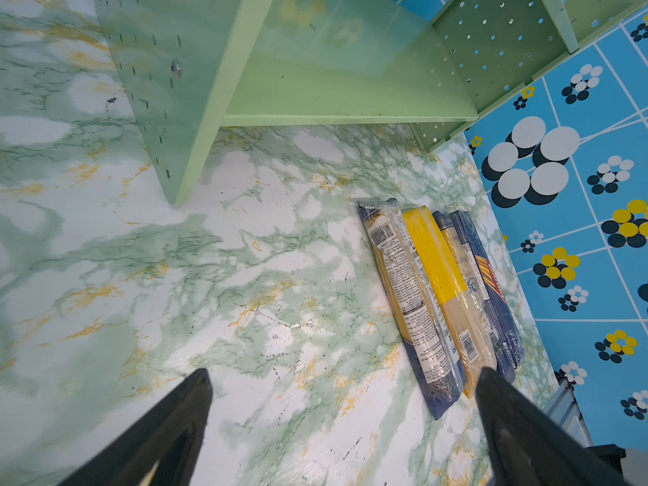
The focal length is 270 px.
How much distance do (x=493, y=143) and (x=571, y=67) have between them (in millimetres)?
222

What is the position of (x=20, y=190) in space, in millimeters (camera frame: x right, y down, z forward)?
(-211, -35, 200)

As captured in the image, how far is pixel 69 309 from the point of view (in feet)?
0.648

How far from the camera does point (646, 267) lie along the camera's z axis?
524 mm

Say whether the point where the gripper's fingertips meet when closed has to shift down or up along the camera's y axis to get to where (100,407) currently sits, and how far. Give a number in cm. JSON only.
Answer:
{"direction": "down", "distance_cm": 5.6}

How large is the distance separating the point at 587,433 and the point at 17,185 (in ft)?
3.292

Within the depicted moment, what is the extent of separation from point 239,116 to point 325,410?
26.0 cm

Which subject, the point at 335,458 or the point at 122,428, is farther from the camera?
the point at 335,458

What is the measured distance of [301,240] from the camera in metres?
0.324

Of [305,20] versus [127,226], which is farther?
[305,20]

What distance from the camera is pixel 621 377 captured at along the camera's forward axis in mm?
561

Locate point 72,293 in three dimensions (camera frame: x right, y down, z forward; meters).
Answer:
(-0.174, 0.032, 0.201)

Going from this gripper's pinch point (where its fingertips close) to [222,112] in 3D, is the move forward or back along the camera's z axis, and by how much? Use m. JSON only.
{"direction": "forward", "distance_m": 0.061}

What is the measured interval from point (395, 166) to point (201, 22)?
41.6 centimetres

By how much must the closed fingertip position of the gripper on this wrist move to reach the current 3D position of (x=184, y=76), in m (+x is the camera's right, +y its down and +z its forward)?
(-0.088, -0.138, 0.063)

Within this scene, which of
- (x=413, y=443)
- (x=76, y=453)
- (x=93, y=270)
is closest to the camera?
(x=76, y=453)

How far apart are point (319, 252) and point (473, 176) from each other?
0.579 m

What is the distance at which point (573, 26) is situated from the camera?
1.184 ft

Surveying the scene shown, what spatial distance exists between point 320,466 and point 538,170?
0.785 meters

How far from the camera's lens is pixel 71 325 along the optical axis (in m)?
0.196

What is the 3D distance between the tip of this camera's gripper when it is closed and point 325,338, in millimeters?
212

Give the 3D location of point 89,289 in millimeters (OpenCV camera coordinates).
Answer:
(-167, 30, 206)

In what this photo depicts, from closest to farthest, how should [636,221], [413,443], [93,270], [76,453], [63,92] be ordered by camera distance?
[76,453] → [93,270] → [63,92] → [413,443] → [636,221]

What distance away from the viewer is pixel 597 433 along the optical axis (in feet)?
1.958

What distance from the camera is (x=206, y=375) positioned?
0.337ft

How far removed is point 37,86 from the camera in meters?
0.222
